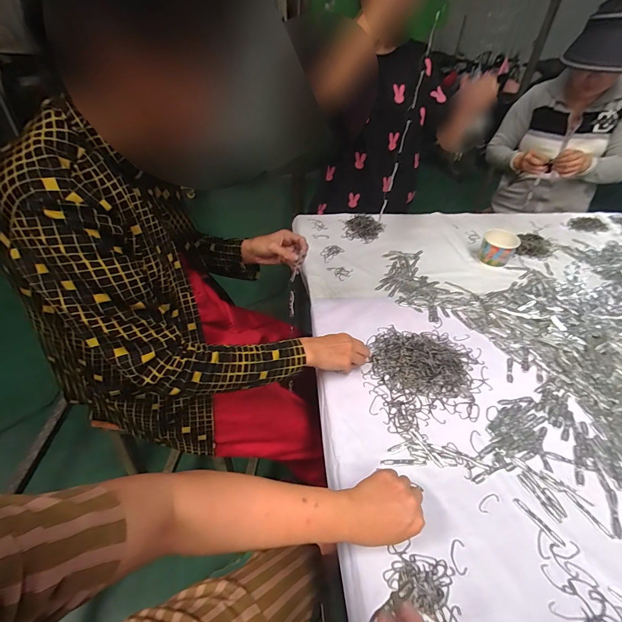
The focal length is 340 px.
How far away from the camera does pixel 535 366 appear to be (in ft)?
2.219

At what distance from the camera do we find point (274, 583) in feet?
1.704

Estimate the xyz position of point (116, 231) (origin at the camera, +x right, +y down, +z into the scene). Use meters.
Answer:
(-0.244, -0.099, 0.426)

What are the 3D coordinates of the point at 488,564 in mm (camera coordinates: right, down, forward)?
(222, 318, 426)

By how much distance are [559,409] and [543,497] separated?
0.181m

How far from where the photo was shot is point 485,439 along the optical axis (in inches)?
21.87

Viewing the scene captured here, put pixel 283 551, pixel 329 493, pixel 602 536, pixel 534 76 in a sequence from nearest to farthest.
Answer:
pixel 329 493 → pixel 602 536 → pixel 283 551 → pixel 534 76

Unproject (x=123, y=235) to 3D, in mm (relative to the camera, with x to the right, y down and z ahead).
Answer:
(-241, -97, 438)

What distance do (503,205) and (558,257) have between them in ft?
1.750

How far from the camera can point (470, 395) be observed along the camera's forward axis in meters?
0.619

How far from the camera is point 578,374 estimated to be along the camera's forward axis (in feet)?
2.140

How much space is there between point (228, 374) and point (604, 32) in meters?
1.474

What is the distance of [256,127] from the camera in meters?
1.089

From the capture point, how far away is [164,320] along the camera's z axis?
1.541 ft

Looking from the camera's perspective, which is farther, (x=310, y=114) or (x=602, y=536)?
(x=310, y=114)

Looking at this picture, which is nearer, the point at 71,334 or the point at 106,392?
the point at 71,334

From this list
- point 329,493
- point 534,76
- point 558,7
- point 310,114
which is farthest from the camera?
point 534,76

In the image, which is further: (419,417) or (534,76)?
(534,76)

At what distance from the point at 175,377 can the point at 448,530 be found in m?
0.421

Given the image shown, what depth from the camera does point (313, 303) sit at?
0.800m

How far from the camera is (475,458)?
52.9 centimetres

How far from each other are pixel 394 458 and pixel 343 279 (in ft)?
1.551

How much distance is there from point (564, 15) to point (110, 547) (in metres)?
2.366
